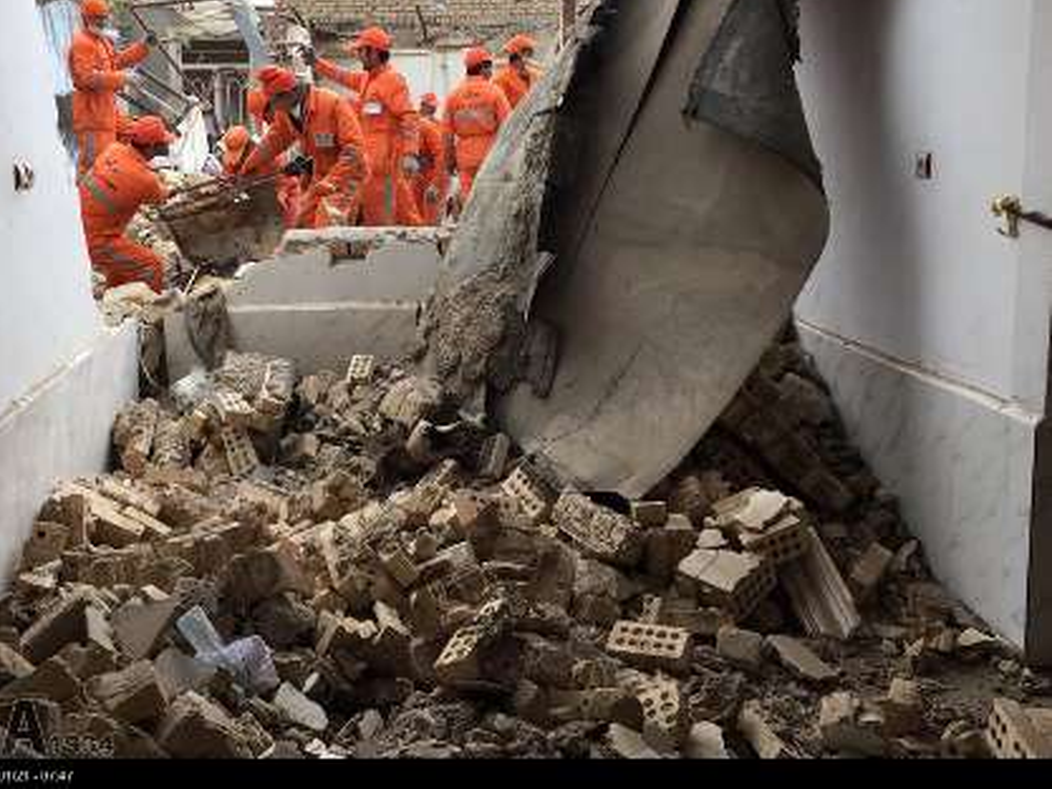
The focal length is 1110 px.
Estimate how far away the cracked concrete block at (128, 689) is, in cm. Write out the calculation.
Opposite edges: (91, 694), (167, 694)
Physical size ~ 17.2 cm
Size in the image = 167 - 91 = 76 px
Depth = focal length * physical size / size in the image = 1110 * 17.2 / 76 = 251.2 cm
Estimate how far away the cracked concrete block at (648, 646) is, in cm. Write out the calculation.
Opposite edges: (605, 641), (691, 652)
Physical size ~ 25.9 cm
Size in the image = sqrt((691 - 605)**2 + (652 - 641)**2) = 87 px
Depth = focal length * physical size / size in the image = 1110 * 25.9 / 87 = 330.4 cm
